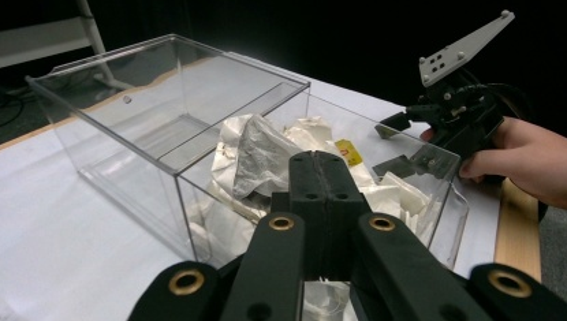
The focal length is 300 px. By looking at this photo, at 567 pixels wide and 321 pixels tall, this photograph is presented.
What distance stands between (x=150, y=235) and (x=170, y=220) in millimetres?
59

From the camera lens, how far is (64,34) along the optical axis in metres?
1.488

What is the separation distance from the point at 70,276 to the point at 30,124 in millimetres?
1579

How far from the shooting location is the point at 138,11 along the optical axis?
1.902 m

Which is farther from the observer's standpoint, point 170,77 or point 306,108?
point 170,77

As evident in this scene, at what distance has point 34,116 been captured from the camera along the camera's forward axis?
4.770 ft

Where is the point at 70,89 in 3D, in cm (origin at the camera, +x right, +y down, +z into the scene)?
(-19.7, -6.6, 27.2)

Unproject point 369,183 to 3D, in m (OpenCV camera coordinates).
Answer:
(0.071, 0.019, 0.246)

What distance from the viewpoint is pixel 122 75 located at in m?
0.314

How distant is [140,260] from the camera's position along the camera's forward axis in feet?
0.820

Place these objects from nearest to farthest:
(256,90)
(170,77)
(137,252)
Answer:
(137,252)
(256,90)
(170,77)

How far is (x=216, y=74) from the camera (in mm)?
338

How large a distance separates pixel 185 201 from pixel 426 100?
30.5cm

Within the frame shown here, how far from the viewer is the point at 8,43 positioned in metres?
1.320

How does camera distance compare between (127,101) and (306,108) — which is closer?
(306,108)

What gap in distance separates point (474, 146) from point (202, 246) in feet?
0.881

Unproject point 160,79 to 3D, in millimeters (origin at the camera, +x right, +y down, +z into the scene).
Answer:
(-148, -97, 356)

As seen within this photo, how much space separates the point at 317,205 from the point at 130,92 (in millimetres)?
323

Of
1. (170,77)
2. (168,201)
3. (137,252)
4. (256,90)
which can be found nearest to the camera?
(168,201)

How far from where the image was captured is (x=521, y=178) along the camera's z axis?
27.4 centimetres

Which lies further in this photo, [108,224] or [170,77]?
[170,77]

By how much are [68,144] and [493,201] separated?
44.3 centimetres

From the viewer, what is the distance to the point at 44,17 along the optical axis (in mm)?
1563
